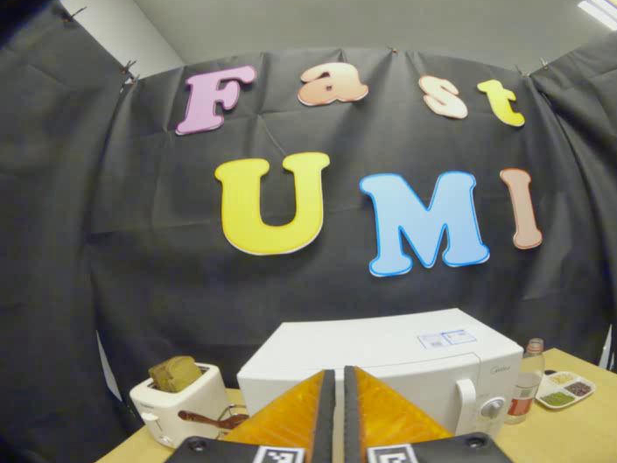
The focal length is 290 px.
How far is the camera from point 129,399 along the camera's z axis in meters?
0.700

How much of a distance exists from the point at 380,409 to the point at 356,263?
732mm

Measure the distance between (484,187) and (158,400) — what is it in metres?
1.115

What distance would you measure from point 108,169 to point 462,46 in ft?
5.818

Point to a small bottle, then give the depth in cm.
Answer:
(529, 379), 32.5 cm

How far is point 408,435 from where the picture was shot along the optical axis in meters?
0.070

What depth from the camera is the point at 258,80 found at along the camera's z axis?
969 mm

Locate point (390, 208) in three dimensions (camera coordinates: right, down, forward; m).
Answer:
(0.247, -0.080, 0.814)

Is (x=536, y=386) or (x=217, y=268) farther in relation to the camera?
(x=217, y=268)

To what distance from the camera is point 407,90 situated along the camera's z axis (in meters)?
0.891

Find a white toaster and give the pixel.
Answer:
(180, 403)

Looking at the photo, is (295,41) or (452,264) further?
(295,41)

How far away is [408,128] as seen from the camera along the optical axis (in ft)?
2.831

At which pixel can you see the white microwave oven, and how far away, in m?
(389, 357), 0.364 m

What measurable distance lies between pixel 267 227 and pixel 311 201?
0.158m

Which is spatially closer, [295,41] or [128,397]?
[128,397]

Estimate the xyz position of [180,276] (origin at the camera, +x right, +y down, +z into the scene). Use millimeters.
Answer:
(-406, 154, 807)

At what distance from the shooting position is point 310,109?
91.3 centimetres

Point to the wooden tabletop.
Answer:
[599,431]

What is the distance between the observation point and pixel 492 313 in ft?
2.331

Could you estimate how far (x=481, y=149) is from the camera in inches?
32.87
